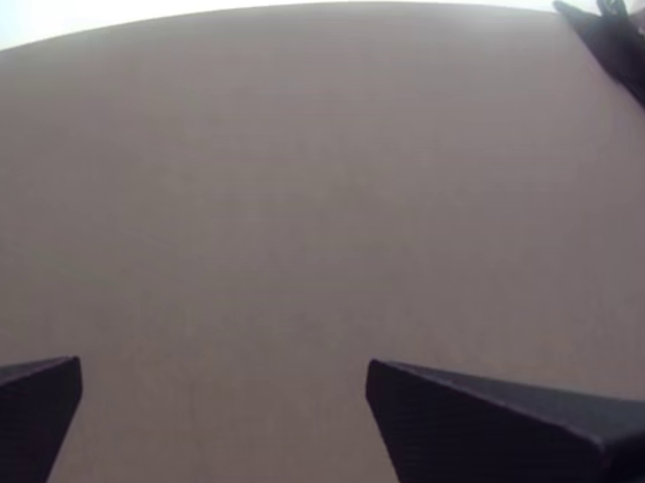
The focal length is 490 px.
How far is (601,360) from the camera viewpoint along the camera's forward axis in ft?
1.023

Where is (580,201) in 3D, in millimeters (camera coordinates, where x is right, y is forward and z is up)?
(234, 393, 35)

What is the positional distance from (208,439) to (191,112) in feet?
0.775

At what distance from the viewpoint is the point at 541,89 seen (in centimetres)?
47.3

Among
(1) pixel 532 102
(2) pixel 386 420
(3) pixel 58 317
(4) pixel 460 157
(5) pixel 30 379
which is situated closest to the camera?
(5) pixel 30 379

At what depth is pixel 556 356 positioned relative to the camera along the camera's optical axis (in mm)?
305

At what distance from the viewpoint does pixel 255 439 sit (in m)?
0.238

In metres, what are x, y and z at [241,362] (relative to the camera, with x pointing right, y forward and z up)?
(-0.043, 0.259, -0.066)

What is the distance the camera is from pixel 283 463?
0.235 meters

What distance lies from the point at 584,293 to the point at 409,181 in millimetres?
164

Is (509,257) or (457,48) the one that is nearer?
(509,257)

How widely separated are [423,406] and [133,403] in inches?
7.62

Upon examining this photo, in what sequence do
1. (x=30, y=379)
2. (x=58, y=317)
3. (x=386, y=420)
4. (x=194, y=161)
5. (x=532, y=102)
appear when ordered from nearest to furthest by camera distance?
(x=30, y=379)
(x=386, y=420)
(x=58, y=317)
(x=194, y=161)
(x=532, y=102)

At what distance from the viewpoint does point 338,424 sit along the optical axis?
25.2cm

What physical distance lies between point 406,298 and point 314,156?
0.122 m

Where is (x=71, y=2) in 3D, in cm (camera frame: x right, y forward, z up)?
(-27.6, 45.9, 28.3)

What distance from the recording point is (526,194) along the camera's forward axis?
379 mm

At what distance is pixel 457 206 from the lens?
353 mm

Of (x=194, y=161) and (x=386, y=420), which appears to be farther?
(x=194, y=161)

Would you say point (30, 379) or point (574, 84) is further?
point (574, 84)

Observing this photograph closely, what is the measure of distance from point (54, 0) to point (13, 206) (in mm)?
325

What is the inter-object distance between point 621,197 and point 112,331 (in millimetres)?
454

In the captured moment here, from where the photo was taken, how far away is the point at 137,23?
39.8 cm
